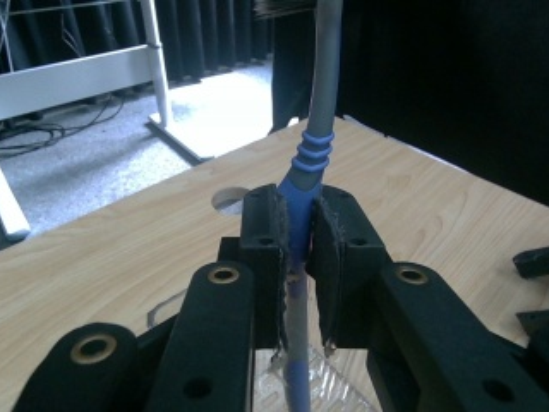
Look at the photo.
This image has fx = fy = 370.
Camera distance of the toothbrush seen at column 314, row 146?
9.2 cm
How far away does the point at column 213, row 24 sit from the point where this was shot?
215.0 cm
